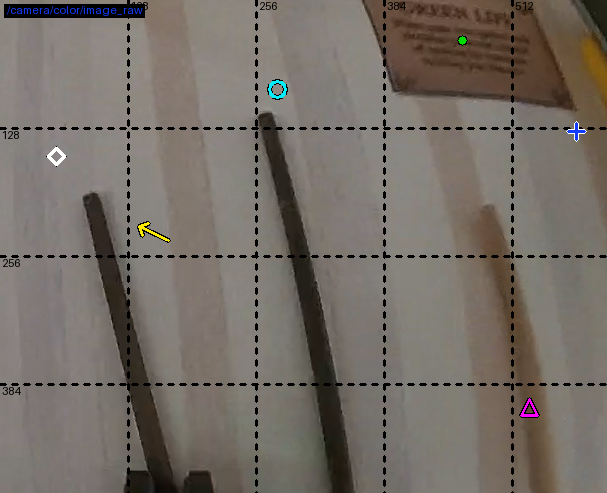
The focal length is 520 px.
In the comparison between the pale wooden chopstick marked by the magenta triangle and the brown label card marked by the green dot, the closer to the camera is the pale wooden chopstick.
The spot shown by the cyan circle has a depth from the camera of 14.1 cm.
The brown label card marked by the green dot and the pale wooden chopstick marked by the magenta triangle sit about 11.1 cm from each other.
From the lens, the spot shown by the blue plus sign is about 15.7 cm away.
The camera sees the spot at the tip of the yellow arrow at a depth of 12.5 cm.
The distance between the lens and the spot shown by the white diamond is 12.7 cm.
